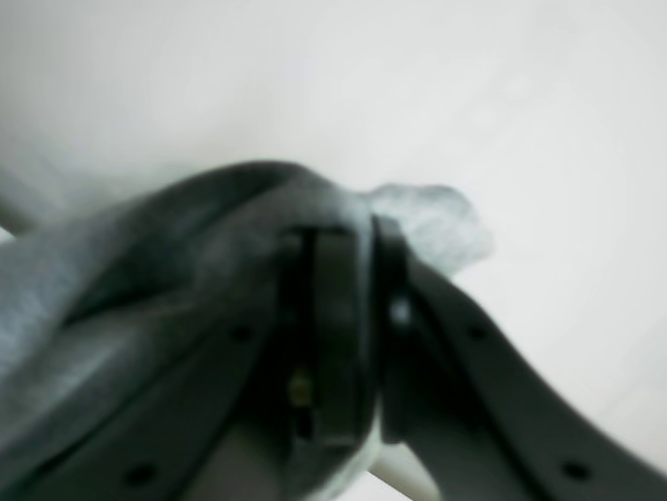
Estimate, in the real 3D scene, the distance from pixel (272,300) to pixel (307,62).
The distance is about 46.4 cm.
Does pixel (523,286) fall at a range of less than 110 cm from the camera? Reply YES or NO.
YES
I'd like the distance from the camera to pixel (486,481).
It's 6.5 cm away.
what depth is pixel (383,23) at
48.2 cm.
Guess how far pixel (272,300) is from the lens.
The depth is 9.0 cm.
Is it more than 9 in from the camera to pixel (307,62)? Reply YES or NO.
YES
